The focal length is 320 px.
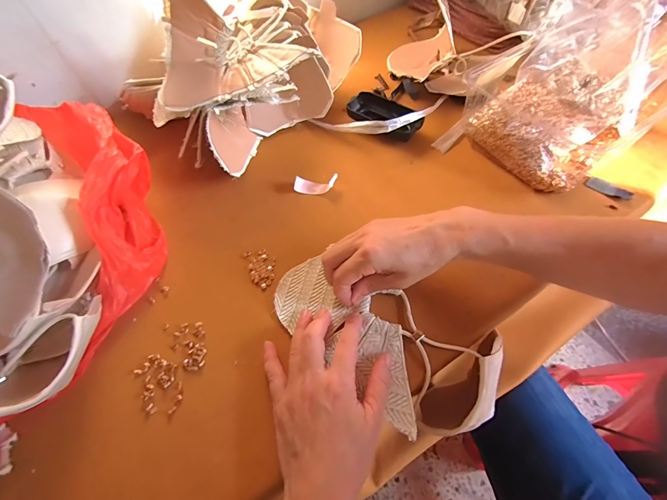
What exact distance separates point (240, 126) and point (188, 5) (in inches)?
5.69

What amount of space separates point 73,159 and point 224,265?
0.245 meters

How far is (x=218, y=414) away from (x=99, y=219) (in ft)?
0.791

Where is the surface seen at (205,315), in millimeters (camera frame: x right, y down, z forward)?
(-136, 70, 339)

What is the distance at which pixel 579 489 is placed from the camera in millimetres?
341

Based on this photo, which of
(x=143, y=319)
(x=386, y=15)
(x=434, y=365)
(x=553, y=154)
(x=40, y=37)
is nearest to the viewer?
(x=434, y=365)

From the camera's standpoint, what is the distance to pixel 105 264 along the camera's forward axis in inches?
12.82

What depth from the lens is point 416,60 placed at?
0.545 metres

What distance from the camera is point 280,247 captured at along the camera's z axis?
1.247 ft

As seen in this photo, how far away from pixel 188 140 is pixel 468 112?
367 millimetres

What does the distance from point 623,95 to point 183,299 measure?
1.870 ft

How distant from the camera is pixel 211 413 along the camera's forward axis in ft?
0.951

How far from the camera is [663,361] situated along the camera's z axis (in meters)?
0.611

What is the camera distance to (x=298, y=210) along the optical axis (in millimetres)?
408

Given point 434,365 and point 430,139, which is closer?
point 434,365

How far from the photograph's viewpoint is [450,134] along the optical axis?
0.450 metres

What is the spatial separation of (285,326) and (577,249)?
26.8 cm

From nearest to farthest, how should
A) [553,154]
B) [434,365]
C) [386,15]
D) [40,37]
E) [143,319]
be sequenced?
[434,365] < [143,319] < [553,154] < [40,37] < [386,15]

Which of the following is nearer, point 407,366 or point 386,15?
point 407,366

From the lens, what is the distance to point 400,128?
1.488ft

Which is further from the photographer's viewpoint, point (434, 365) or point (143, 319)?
point (143, 319)

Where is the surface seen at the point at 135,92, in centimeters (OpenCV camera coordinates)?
(-27.3, -21.7, 43.9)

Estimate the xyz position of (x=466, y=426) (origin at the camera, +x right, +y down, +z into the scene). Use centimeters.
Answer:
(12.0, 15.9, 28.7)
